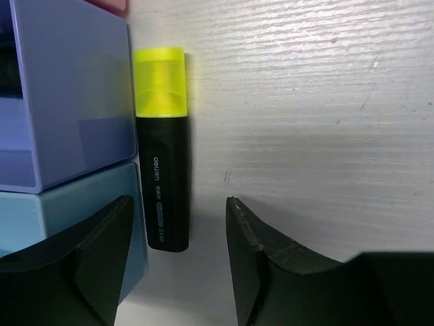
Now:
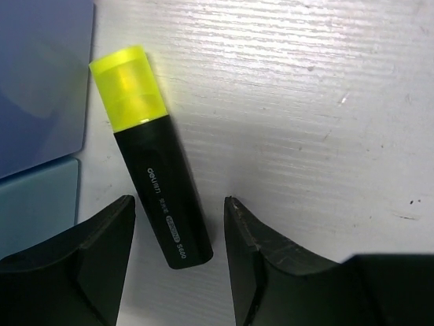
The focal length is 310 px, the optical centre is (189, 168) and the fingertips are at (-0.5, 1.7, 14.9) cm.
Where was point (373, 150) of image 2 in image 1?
[420, 109]
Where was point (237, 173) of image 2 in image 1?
[276, 158]
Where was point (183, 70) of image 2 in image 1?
[210, 69]
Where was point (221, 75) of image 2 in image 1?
[246, 66]
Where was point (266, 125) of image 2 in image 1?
[298, 105]
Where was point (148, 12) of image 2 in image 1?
[171, 25]
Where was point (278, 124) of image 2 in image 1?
[311, 102]
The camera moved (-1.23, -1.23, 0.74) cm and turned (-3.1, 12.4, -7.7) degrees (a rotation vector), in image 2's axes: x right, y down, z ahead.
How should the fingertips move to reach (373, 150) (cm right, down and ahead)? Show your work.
Match in image 1: (420, 109)
Lens distortion: small
Without the rotation = (420, 109) rotated by (3.1, -12.4, 7.7) degrees = (336, 124)
Shift in x = 336 - 373 = -37 px
Pixels from centre = 336 - 189 = 147 px
Depth = (focal length * move right - pixels from centre * move ahead) / shift = (310 * (-1.23) - 147 * 0.74) / (-37) = (-381.3 - 108.78) / (-37) = -490.08 / (-37) = 13.2 cm
Right of the camera = (x - centre x) * depth / focal length = (373 - 189) * 13.2 / 310 = 7.8 cm
Down from the camera = (y - centre y) * depth / focal length = (150 - 168) * 13.2 / 310 = -0.8 cm
From the fingertips = (right, down, depth) - fingertips = (7.8, -0.8, 13.2) - (-0.5, 1.7, 14.9) = (8.3, -2.5, -1.7) cm
Between the fingers? no
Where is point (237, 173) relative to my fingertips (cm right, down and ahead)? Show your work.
Match in image 1: (276, 158)
Lens distortion: small
Without the rotation = (276, 158) rotated by (3.1, -12.4, 7.7) degrees = (209, 149)
Shift in x = 209 - 237 = -28 px
Pixels from centre = 209 - 189 = 20 px
Depth = (focal length * move right - pixels from centre * move ahead) / shift = (310 * (-1.23) - 20 * 0.74) / (-28) = (-381.3 - 14.8) / (-28) = -396.1 / (-28) = 14.1 cm
Right of the camera = (x - centre x) * depth / focal length = (237 - 189) * 14.1 / 310 = 2.2 cm
Down from the camera = (y - centre y) * depth / focal length = (173 - 168) * 14.1 / 310 = 0.2 cm
From the fingertips = (right, down, depth) - fingertips = (2.2, 0.2, 14.1) - (-0.5, 1.7, 14.9) = (2.7, -1.5, -0.8) cm
Between the fingers? maybe
